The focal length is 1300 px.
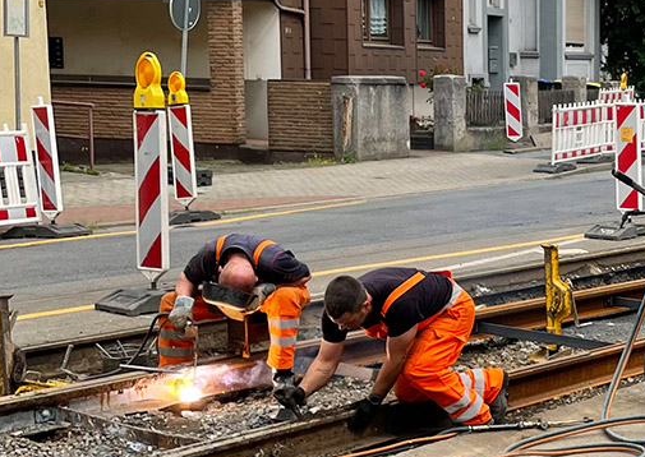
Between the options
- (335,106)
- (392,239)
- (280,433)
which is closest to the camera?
(280,433)

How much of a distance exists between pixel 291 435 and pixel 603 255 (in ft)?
19.5

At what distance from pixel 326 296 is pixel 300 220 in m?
9.93

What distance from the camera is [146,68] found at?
31.8 ft

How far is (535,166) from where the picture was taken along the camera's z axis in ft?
78.3

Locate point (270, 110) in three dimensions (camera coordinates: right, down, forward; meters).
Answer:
(-0.98, -2.23, 24.76)

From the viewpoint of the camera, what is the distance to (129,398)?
730 cm

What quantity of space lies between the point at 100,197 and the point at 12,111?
209 centimetres

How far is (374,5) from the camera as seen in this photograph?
28997 millimetres

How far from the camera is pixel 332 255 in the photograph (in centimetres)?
1262

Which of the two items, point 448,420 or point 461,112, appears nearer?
point 448,420

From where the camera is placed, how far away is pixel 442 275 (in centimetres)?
662

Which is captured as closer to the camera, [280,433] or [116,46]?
[280,433]

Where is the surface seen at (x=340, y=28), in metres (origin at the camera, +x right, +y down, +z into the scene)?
(0.38, -4.16, 27.30)

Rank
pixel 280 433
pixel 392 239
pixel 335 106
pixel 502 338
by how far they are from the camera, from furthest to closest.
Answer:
pixel 335 106 → pixel 392 239 → pixel 502 338 → pixel 280 433

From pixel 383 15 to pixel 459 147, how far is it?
13.6ft

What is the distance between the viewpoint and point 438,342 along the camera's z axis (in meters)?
6.43

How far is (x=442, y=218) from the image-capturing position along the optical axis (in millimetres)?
15782

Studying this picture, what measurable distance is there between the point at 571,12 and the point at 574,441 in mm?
33556

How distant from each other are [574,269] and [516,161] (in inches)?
560

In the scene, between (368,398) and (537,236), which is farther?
(537,236)

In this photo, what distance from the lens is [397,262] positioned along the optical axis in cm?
1210

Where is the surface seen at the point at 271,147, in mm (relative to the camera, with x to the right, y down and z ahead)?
(-957, -1526, 24692)
